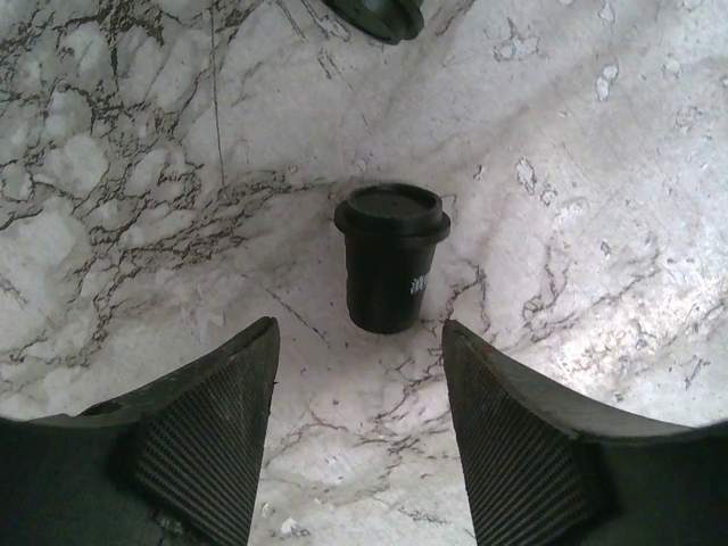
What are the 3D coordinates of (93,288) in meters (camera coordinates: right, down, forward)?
(-0.123, 0.006, 0.202)

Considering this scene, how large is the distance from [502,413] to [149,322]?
16.9 centimetres

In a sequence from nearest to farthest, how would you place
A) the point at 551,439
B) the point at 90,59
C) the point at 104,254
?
1. the point at 551,439
2. the point at 90,59
3. the point at 104,254

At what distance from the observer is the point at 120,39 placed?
166mm

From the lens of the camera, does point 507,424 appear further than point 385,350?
No

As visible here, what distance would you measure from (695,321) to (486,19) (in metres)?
0.117

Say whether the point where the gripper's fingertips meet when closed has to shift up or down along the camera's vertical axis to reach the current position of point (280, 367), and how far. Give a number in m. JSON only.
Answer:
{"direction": "down", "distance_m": 0.022}

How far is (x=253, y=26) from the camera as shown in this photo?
0.501 feet

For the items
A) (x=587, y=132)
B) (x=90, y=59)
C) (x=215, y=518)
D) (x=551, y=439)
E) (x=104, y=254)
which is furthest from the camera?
(x=104, y=254)

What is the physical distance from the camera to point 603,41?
0.129 meters

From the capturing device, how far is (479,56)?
5.44 inches

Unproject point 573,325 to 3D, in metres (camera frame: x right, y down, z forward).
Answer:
(0.073, 0.018, 0.153)

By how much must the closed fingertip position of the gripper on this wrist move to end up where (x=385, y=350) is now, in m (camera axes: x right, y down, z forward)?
(0.015, 0.012, 0.024)

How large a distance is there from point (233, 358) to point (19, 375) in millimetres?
199

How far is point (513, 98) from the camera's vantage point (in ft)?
0.456

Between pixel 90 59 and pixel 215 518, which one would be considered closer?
pixel 215 518

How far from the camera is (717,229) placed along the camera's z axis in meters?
0.135

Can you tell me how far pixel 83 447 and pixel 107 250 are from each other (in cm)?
17.0

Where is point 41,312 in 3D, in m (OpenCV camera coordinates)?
(-0.157, 0.018, 0.214)

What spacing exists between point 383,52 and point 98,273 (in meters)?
0.155

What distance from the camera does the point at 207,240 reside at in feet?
0.592

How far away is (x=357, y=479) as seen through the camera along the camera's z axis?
0.638 feet

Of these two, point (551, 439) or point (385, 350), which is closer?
point (551, 439)

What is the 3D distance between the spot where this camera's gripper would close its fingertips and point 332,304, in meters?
0.026

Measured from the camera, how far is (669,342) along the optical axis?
0.483ft

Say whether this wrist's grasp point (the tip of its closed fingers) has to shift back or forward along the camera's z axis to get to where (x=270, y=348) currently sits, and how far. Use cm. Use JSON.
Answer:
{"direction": "back", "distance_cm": 1.8}

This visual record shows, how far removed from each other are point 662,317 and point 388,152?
10.6 cm
